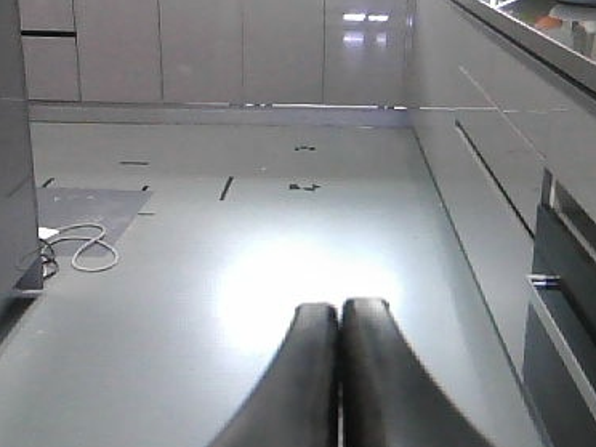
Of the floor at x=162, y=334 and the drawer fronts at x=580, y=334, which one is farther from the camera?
the floor

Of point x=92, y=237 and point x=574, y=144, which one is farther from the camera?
point x=92, y=237

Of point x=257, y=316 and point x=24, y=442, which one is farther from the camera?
point x=257, y=316

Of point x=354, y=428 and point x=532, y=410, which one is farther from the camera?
point x=532, y=410

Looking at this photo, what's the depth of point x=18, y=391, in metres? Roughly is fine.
roughly 1.8 m

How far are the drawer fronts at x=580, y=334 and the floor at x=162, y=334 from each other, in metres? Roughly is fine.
roughly 1.1 m

